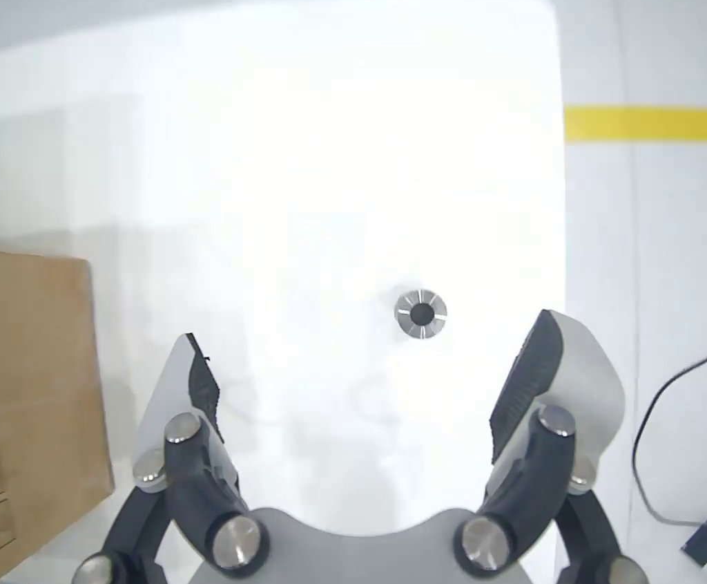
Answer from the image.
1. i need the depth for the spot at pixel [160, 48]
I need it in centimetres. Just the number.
30.8
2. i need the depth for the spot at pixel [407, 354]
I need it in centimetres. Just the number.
30.1
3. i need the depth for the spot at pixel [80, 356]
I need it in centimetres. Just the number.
30.6
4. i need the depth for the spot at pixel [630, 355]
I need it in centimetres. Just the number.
87.6
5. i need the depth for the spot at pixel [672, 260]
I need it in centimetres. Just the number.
86.1
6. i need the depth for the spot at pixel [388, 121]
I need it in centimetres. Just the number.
29.2
